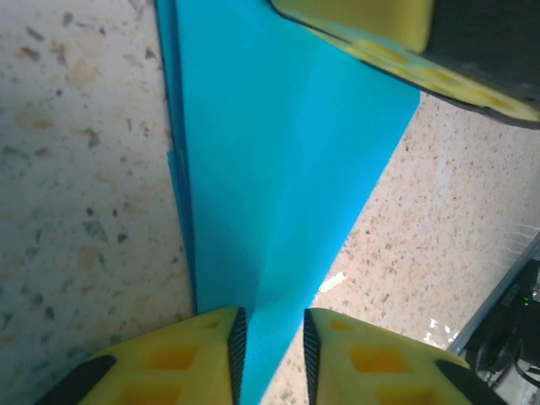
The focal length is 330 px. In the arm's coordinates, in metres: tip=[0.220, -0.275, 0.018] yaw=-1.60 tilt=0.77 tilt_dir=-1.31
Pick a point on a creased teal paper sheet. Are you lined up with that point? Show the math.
Creased teal paper sheet: pixel (288, 128)
Where the gripper would land if lowered straight down: (254, 308)
Error right in the image ≈ 0.012 m
Error up in the image ≈ 0.052 m
Image right, in the arm's axes = (cos(yaw), sin(yaw)) = (cos(-1.60), sin(-1.60)) = (-0.029, -1.000)
Image up, in the arm's axes = (-sin(yaw), cos(yaw)) = (1.000, -0.029)
Move = error right × image right + error up × image up = 0.012 × (-0.029, -1.000) + 0.052 × (1.000, -0.029) = (0.052, -0.014) m
New position = tip + move = (0.220, -0.275) + (0.052, -0.014) = (0.272, -0.289) m
Distance to move = √(0.052² + (-0.014)²) = 0.054 m
Lined up (within 0.02 m)? 0.054 ≥ 0.02, so no
